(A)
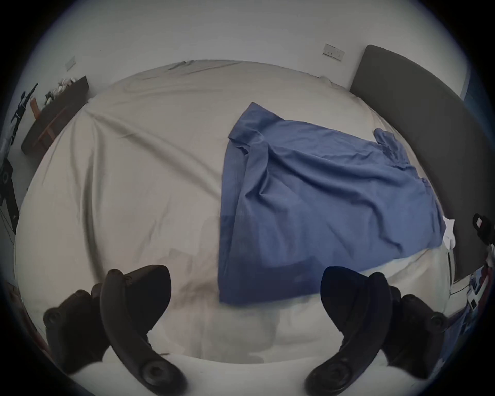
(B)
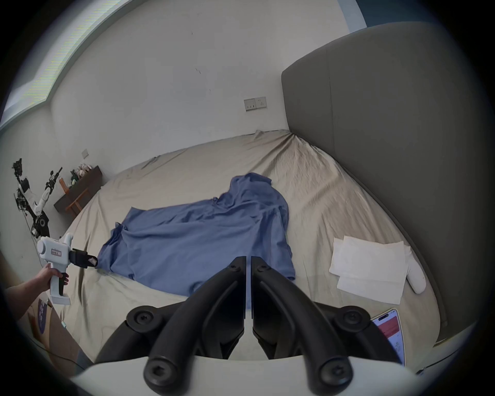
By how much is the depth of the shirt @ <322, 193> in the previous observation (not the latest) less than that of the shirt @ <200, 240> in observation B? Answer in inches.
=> 6.4
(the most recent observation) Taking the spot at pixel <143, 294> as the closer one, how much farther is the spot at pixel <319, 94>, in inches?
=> 9.1
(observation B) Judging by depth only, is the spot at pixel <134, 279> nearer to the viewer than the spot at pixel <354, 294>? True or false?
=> false
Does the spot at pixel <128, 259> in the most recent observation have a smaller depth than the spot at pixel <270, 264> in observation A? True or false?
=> false
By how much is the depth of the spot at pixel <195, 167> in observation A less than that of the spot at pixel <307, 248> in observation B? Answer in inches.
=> 3.6
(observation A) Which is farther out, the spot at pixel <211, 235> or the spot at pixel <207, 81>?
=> spot at pixel <207, 81>
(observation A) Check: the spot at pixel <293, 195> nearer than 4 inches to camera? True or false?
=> false
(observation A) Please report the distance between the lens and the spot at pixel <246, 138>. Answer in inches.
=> 8.8
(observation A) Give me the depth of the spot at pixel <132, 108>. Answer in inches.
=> 11.2
